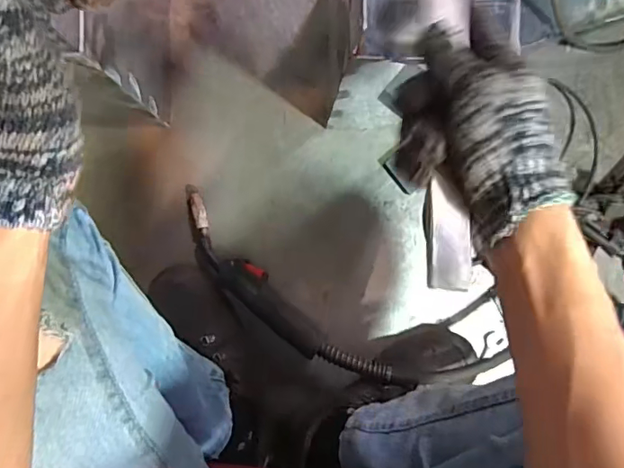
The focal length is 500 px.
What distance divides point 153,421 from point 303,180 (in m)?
0.427

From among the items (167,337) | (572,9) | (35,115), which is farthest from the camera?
(572,9)

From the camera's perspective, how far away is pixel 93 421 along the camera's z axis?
1.122ft

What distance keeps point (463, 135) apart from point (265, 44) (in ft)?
1.610

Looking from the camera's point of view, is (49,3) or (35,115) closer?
(35,115)

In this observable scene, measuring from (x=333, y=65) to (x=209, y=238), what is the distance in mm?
304

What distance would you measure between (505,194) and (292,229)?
0.452 meters

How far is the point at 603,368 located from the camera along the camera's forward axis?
286 millimetres

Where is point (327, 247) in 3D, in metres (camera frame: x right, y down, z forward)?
(0.023, 0.019, 0.742)

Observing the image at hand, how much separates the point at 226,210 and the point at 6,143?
0.524m

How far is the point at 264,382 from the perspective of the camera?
2.392 ft

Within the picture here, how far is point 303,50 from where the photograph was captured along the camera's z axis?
0.726 m

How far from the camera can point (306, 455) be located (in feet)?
2.075

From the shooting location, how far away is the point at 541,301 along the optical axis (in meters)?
0.306

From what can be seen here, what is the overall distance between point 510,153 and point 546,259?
0.223ft

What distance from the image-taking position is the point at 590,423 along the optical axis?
0.928ft

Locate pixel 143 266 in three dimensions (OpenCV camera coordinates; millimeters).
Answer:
(-234, 46, 698)

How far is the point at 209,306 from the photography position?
2.214ft

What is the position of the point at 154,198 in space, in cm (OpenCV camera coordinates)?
(-22.2, -5.0, 70.7)

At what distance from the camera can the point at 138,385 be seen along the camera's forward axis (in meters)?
0.379

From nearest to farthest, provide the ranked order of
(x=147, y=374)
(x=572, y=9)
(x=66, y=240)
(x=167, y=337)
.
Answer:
(x=66, y=240) < (x=147, y=374) < (x=167, y=337) < (x=572, y=9)

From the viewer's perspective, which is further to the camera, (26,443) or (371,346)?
(371,346)

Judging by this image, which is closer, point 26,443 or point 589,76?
point 26,443
